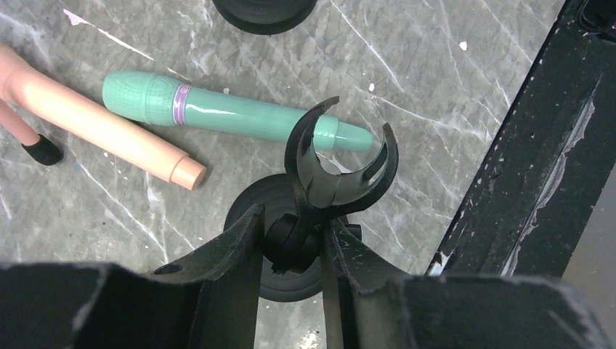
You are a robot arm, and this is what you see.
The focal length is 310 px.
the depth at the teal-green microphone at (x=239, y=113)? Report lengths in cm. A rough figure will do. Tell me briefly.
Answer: Looks like 27 centimetres.
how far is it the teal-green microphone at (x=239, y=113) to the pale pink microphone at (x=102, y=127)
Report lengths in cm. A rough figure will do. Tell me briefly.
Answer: ~12 centimetres
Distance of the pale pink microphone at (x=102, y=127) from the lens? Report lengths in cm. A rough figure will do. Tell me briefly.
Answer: Around 26 centimetres.
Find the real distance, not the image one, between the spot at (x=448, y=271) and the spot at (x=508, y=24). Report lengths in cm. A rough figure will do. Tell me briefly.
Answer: ~26 centimetres
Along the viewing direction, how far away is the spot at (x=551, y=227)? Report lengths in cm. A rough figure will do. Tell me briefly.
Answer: It's about 31 centimetres away.
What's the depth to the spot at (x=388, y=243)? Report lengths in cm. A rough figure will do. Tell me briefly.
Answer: Depth: 30 centimetres.
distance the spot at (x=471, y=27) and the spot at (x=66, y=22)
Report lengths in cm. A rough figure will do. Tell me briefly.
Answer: Roughly 40 centimetres in a straight line.
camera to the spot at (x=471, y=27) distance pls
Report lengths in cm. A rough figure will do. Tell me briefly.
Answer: Approximately 32 centimetres.
